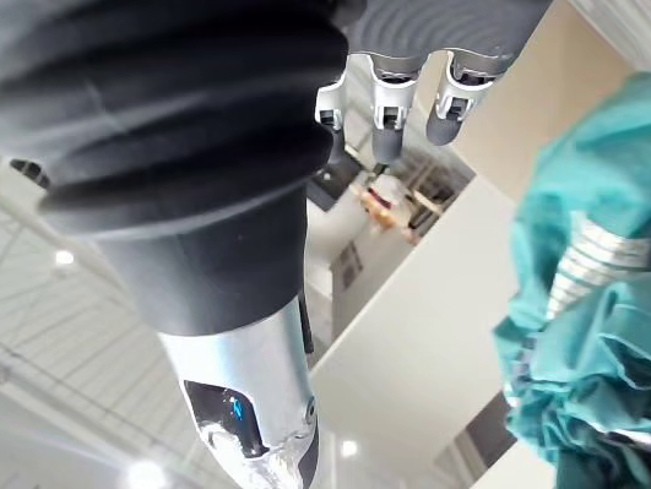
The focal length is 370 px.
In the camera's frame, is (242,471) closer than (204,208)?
No

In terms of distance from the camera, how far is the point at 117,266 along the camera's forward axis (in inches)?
2.43

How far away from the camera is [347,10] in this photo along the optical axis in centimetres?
6.2

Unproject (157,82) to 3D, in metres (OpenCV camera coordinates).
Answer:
(-0.021, -0.020, 0.046)

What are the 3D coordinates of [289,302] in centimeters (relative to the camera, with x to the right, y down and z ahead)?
(-0.7, 1.1, 7.2)

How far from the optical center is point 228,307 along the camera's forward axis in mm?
63

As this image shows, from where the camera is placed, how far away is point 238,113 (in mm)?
50

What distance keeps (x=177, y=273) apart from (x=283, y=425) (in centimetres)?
3.8

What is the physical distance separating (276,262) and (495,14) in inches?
2.76

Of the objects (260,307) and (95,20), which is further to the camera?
(260,307)

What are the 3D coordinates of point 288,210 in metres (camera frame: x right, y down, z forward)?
(-0.006, -0.006, 0.063)

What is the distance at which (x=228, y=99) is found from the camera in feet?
0.159

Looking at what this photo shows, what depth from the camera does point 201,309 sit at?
0.201 ft

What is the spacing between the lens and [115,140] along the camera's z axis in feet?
0.162

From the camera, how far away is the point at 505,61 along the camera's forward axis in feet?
0.329

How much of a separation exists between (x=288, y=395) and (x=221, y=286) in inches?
1.13

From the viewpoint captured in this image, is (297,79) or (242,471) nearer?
(297,79)

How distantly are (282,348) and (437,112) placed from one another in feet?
0.423

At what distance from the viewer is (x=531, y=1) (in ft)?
0.232
